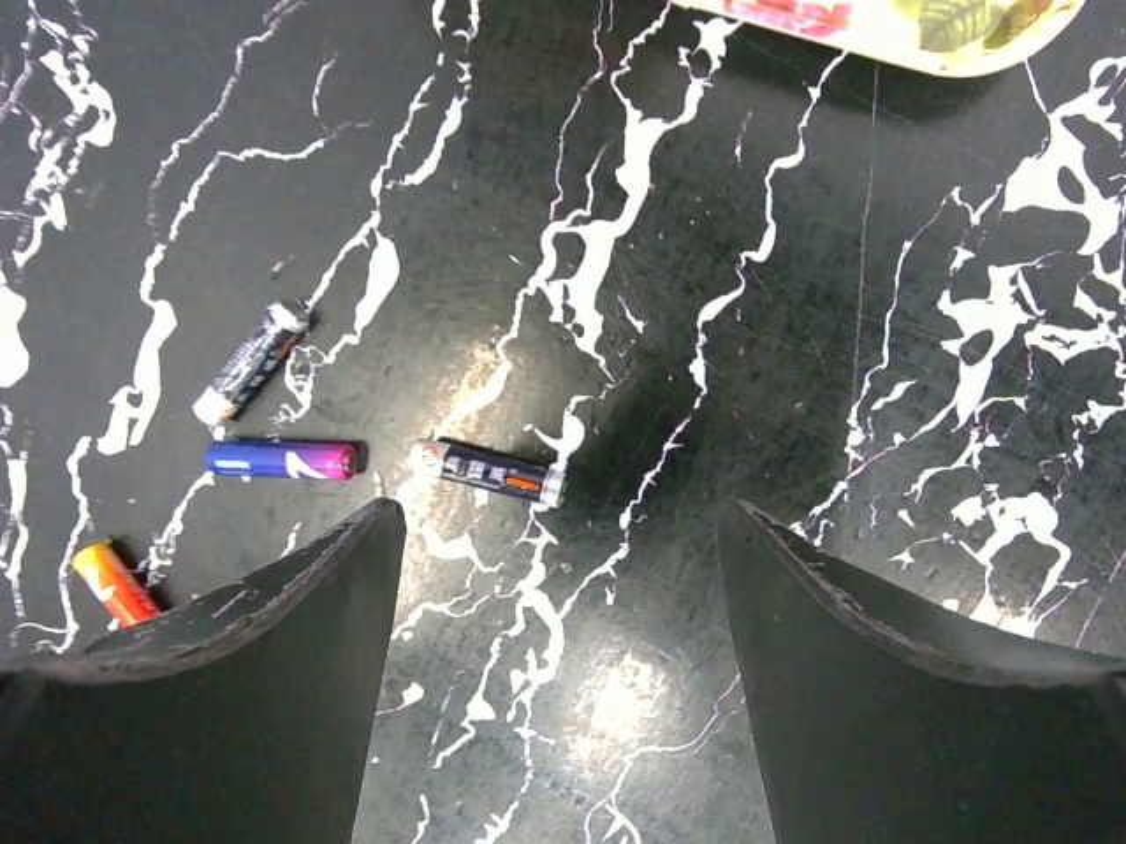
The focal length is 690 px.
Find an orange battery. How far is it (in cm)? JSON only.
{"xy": [99, 563], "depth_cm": 20.9}
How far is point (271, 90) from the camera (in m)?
0.193
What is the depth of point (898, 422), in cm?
17.6
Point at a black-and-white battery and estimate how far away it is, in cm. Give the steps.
Position in the image: (435, 458)
Endpoints: (411, 451), (563, 488)
Span in the image = √((563 − 411)² + (488 − 451)²) = 156 px
Actual span ≈ 4.5 cm
Distance from the camera = focal length × actual span / span in the image = 690 × 4.5 / 156 = 19.9 cm
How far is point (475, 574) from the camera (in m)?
0.199
